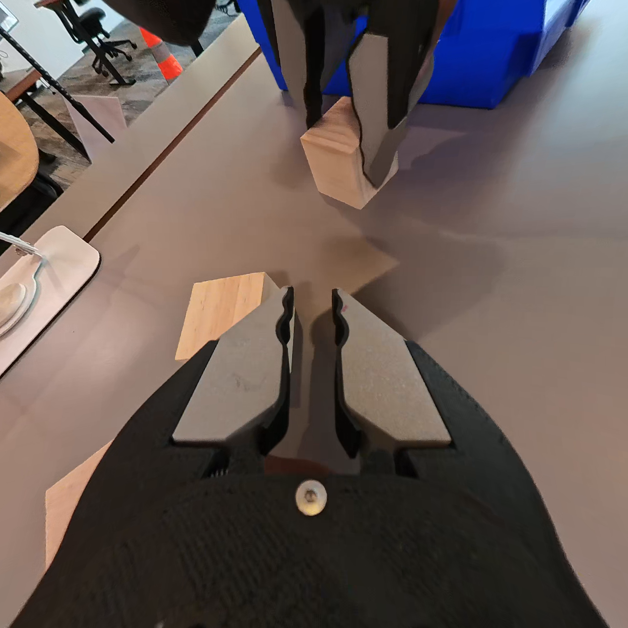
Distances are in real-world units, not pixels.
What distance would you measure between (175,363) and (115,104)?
2.308m

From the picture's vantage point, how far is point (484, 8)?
0.171m

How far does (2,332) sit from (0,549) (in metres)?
0.215

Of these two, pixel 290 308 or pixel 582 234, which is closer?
pixel 290 308

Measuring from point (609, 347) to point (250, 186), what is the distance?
0.302 meters

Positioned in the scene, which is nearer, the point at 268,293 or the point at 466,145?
the point at 268,293

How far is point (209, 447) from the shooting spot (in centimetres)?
6.2

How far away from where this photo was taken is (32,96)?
14.244 ft

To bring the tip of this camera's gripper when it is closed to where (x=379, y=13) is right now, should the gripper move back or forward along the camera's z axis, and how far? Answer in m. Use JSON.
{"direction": "back", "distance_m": 0.043}

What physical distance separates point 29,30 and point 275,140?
702.8 centimetres

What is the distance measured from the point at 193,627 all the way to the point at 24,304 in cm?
41.4

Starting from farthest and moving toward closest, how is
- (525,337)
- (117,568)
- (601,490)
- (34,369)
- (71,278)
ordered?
(71,278)
(34,369)
(525,337)
(601,490)
(117,568)

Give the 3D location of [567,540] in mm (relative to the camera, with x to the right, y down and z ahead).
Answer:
(105, 94, 109)

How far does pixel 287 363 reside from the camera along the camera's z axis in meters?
0.092

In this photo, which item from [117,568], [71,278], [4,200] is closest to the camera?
[117,568]

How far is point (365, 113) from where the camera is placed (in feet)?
0.497

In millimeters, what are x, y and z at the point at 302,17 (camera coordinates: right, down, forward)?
(-6, -155, 137)

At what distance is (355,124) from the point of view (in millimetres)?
187

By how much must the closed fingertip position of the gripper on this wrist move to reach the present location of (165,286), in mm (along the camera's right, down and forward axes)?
(-143, -12, 101)

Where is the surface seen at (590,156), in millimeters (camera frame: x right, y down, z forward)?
(185, -106, 177)

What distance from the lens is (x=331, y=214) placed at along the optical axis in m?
0.227

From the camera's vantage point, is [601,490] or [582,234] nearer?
[601,490]

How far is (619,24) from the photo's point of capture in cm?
21.8

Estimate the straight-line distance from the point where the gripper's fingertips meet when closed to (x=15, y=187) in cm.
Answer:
26.6

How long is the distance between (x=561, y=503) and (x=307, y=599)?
0.138 m

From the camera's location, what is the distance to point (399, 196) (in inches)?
8.37

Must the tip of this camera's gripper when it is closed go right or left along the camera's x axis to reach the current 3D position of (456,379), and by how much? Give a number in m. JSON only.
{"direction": "right", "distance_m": 0.079}
